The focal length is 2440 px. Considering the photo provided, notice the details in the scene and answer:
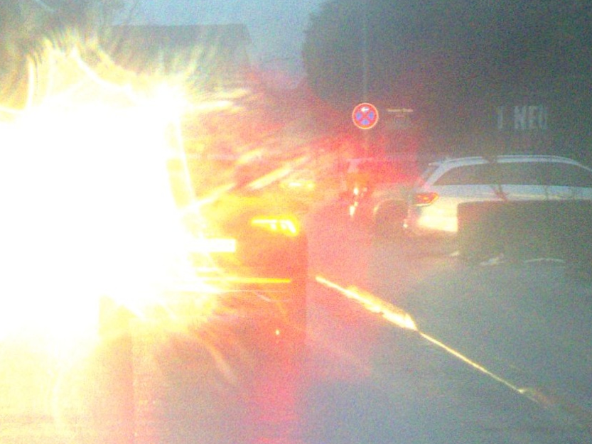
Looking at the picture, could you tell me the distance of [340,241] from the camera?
792 inches

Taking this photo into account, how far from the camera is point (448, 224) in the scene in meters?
38.2

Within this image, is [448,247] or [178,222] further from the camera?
[448,247]

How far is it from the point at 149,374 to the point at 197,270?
94cm

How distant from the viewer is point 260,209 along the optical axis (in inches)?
790

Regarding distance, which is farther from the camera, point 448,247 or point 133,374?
point 448,247

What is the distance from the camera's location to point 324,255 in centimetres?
2011

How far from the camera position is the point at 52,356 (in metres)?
20.1

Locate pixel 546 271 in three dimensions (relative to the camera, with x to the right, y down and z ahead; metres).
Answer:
(3.49, 0.68, 34.06)

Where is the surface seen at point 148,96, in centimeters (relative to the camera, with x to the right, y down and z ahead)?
(-120, -101, 1976)

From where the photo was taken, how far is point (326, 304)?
20.1 meters

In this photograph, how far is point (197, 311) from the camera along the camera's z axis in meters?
20.0

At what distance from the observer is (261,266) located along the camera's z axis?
20.1 metres

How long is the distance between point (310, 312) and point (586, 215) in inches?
577

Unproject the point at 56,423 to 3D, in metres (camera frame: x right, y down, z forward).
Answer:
(-1.44, 1.21, 14.67)

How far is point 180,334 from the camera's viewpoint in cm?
2002

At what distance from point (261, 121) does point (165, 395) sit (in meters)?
2.37

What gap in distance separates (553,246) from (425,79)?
22522 mm

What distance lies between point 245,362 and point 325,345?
67cm

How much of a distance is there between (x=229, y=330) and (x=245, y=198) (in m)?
1.09

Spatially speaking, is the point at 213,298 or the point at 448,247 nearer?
the point at 213,298
